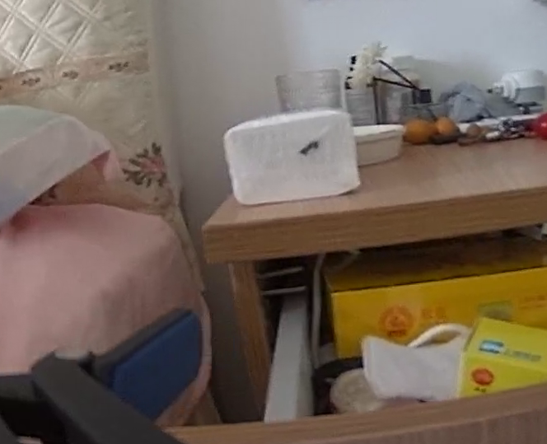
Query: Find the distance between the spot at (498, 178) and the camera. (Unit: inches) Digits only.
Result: 16
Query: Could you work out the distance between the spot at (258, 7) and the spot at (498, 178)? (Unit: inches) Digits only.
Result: 19
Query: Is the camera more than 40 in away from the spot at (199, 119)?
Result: no
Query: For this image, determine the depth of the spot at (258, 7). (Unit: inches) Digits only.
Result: 31
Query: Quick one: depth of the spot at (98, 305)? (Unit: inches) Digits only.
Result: 17
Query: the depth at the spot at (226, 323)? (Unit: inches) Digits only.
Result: 33
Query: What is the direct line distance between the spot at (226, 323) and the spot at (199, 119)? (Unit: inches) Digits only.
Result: 11
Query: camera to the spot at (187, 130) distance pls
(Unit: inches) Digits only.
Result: 32
